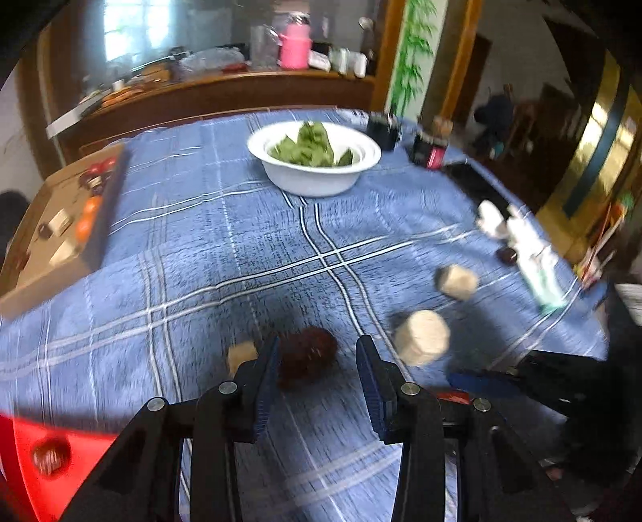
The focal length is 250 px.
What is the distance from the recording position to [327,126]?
0.285 metres

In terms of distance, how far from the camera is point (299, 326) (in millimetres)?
172

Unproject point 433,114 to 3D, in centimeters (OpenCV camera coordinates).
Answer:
(40.4, -56.2, 64.8)

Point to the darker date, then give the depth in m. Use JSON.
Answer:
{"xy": [307, 355], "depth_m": 0.138}

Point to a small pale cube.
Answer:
(241, 355)

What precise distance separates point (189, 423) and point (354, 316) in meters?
0.139

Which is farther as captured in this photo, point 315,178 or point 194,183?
point 194,183

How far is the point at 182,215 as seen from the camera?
22.9cm

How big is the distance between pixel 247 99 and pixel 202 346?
64.8 cm

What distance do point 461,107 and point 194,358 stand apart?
4741 millimetres

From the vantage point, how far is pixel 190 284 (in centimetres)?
18.3

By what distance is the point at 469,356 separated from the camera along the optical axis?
0.546 feet

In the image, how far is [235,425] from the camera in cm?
6.4

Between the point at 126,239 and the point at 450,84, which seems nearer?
the point at 126,239

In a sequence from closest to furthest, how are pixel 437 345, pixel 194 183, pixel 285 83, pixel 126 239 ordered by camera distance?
pixel 437 345 → pixel 126 239 → pixel 194 183 → pixel 285 83

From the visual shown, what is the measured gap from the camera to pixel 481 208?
0.270 metres

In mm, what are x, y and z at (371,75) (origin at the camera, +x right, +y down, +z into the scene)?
(155, -572, 515)

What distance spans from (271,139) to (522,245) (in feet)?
1.128

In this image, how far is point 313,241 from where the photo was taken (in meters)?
0.222
